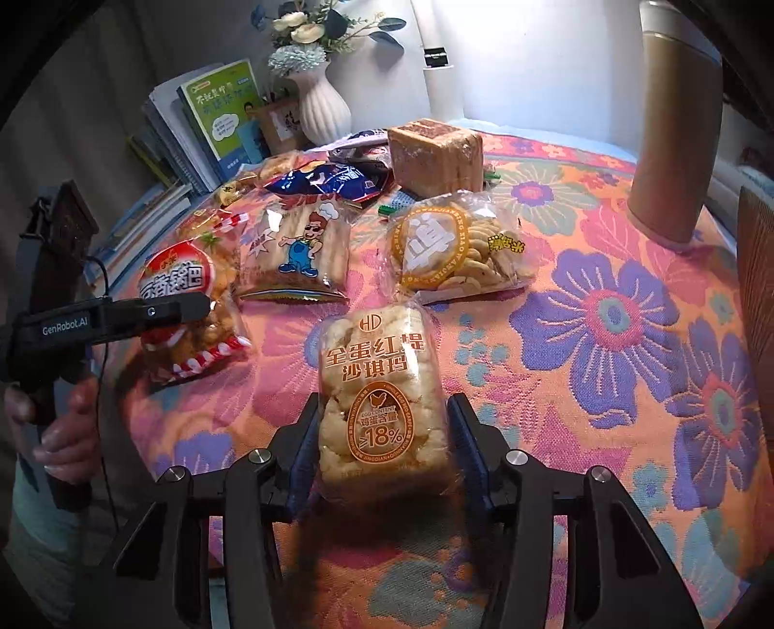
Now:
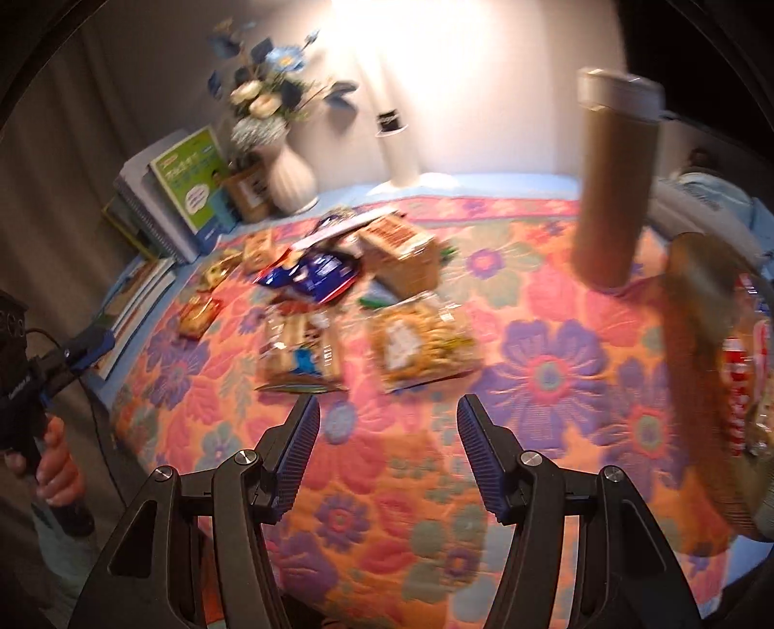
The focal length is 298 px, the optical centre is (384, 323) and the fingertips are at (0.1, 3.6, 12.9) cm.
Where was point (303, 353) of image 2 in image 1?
[299, 248]
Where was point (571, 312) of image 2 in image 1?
[633, 253]
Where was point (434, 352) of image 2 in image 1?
[469, 253]
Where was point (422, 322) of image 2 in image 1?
[456, 217]
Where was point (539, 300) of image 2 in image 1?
[596, 235]
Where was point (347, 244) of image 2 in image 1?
[376, 155]
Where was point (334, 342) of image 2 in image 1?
[340, 240]
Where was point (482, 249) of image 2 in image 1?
[530, 181]
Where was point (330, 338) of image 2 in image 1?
[336, 234]
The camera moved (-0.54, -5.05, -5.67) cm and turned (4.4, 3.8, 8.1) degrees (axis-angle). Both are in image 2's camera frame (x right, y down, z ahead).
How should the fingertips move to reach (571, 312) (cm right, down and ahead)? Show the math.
In image 1: (633, 253)
Lens distortion: too large to triangulate
Estimated depth: about 22.4 cm
Right of the camera: about 16.4 cm
Down from the camera: about -1.0 cm
Offset = (right, down, depth) - fingertips = (16.4, -1.0, 22.4) - (0.1, 3.6, 12.9) = (16.3, -4.6, 9.5) cm
If I closed now, would that point be between the fingertips? no
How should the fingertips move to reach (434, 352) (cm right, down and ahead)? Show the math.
In image 1: (469, 253)
Lens distortion: small
Corrected for the turn = (469, 253) rotated by (-4.4, -3.8, -8.1) degrees = (438, 268)
Parallax in y = 268 - 352 = -84 px
Pixels from centre = 268 - 323 = -55 px
Depth = (focal length * move down - pixels from centre * move ahead) / parallax = (298 * (-5.05) - (-55) * (-5.67)) / (-84) = (-1504.9 - 311.85) / (-84) = -1816.75 / (-84) = 21.6 cm
Right of the camera = (x - centre x) * depth / focal length = (434 - 384) * 21.6 / 298 = 3.6 cm
Down from the camera = (y - centre y) * depth / focal length = (352 - 323) * 21.6 / 298 = 2.1 cm
Offset = (right, down, depth) - fingertips = (3.6, 2.1, 21.6) - (0.1, 3.6, 12.9) = (3.5, -1.5, 8.7) cm
If I closed now, would that point be between the fingertips? no
